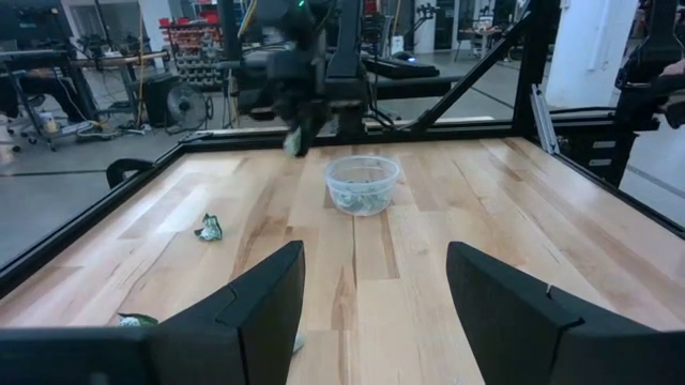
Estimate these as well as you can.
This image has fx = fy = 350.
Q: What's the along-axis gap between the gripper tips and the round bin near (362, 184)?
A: 0.322 meters
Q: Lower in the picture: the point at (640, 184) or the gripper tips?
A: the gripper tips
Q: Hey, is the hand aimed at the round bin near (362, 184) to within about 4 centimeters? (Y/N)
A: N
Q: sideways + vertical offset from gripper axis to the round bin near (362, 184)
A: right 0.010 meters, down 0.081 meters
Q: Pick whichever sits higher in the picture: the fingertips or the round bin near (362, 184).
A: the round bin near (362, 184)
